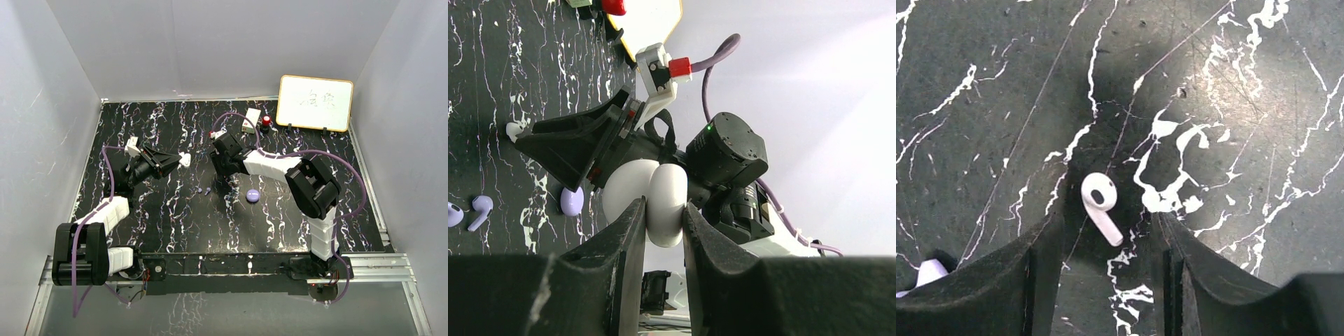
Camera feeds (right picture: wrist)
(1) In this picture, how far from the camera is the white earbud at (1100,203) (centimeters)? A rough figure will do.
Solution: Looks like 16 centimeters.
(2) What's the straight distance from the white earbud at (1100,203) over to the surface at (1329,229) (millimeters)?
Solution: My estimate is 96 millimeters.
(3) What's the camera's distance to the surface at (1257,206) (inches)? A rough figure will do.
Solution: About 6 inches from the camera.
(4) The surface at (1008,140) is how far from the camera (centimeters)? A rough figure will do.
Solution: 16 centimeters.
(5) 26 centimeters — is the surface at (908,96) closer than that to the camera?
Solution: yes
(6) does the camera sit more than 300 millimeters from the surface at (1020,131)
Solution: no
